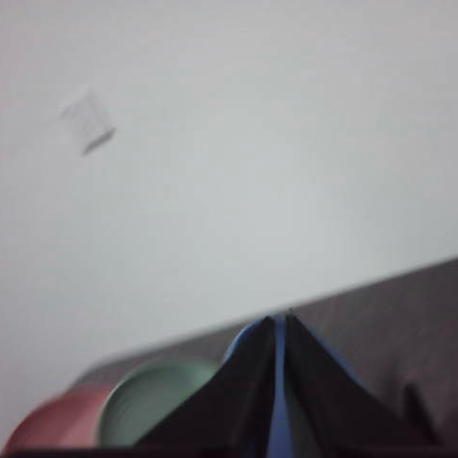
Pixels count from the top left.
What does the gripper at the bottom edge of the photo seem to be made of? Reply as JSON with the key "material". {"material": "plastic or metal"}
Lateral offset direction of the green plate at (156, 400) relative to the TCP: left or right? Left, that's it.
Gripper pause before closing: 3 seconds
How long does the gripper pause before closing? The gripper pauses for 3 seconds before closing.
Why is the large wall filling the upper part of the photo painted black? It isn't black; the large surface in the upper part is a pale greyish white.
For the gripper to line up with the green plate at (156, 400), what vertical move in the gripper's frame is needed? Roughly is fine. Estimate: 27 cm down.
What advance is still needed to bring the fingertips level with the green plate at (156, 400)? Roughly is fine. Estimated 26 cm.
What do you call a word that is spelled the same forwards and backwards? A palindrome
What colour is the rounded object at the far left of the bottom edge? Pinkish red
